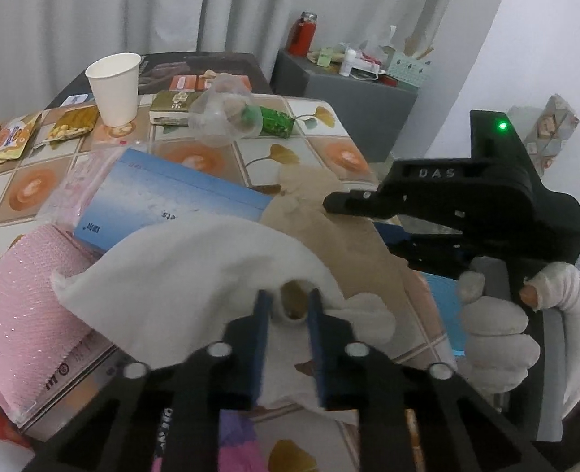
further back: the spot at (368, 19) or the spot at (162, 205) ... The spot at (368, 19).
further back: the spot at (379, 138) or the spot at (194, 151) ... The spot at (379, 138).
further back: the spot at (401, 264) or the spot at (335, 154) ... The spot at (335, 154).
